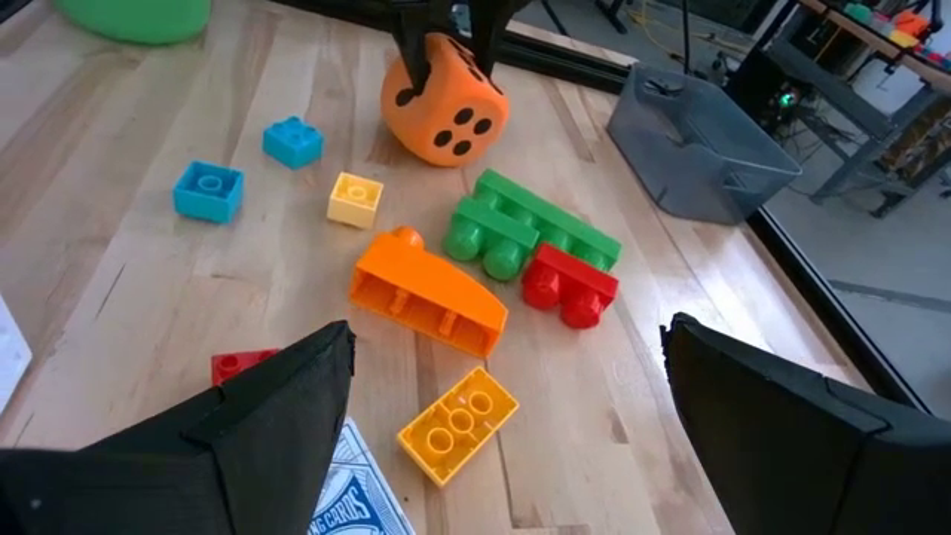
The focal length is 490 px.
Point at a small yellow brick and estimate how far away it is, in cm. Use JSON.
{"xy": [358, 192], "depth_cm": 34.4}
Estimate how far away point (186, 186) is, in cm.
29.8
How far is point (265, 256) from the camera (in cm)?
30.5
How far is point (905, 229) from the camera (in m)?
3.223
